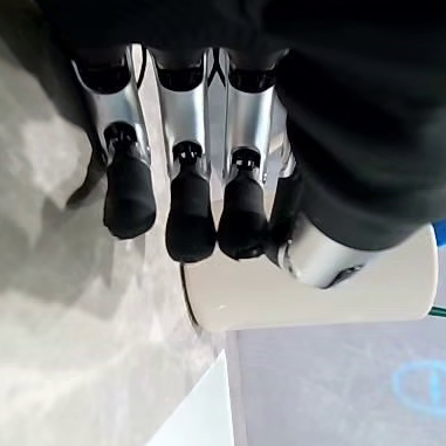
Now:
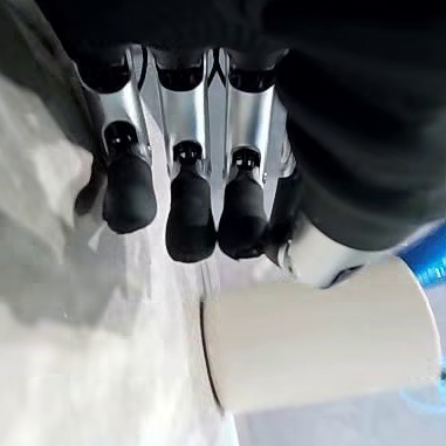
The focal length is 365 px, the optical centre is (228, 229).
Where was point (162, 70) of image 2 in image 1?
on the gripper
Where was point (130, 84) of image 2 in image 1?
on the gripper
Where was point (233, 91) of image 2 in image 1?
on the gripper
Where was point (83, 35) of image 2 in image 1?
on the gripper
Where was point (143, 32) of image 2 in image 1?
on the gripper
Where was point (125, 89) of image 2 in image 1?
on the gripper
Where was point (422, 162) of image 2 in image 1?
on the gripper
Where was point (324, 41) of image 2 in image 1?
on the gripper
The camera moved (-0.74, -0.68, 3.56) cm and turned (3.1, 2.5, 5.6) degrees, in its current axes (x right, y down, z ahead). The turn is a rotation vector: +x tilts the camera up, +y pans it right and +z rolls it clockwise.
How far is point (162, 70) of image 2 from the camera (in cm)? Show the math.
In image 1: it moves with the camera, so can't triangulate
Depth by eye ~ 11.2 cm
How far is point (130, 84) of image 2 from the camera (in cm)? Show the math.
In image 1: it moves with the camera, so can't triangulate
Depth by eye ~ 10.8 cm
